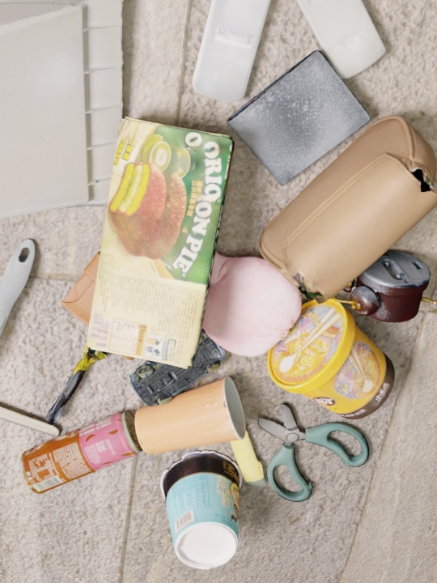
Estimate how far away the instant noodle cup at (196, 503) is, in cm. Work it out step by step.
Opposite edges: (203, 450), (203, 569)
Real size ≈ 15.3 cm
Size in the image = 569 - 450 = 119 px
Focal length ≈ 740 px
Distance from the camera = focal length * real size / size in the image = 740 * 15.3 / 119 = 95.1 cm
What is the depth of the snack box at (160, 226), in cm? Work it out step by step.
Opposite edges: (177, 126), (136, 358)
Real size ≈ 24.3 cm
Size in the image = sqrt((177 - 136)^2 + (358 - 126)^2) = 236 px
Distance from the camera = focal length * real size / size in the image = 740 * 24.3 / 236 = 76.2 cm
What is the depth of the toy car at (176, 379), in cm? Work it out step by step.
Opposite edges: (136, 393), (220, 346)
Real size ≈ 11.6 cm
Size in the image = sqrt((220 - 136)^2 + (393 - 346)^2) = 96 px
Distance from the camera = focal length * real size / size in the image = 740 * 11.6 / 96 = 89.4 cm
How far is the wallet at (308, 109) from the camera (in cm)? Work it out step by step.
Opposite edges: (254, 154), (345, 84)
Real size ≈ 12.0 cm
Size in the image = sqrt((345 - 254)^2 + (154 - 84)^2) = 115 px
Distance from the camera = focal length * real size / size in the image = 740 * 12.0 / 115 = 77.2 cm
